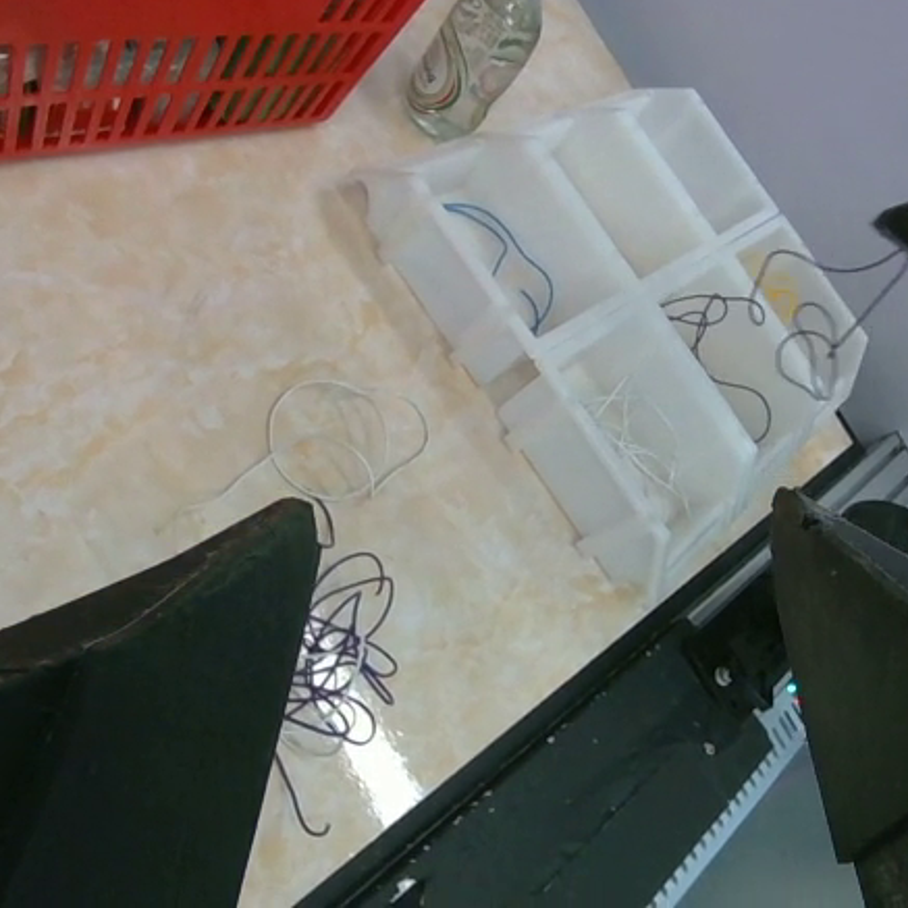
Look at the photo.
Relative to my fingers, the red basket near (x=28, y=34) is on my left.
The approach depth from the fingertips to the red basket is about 0.285 m.
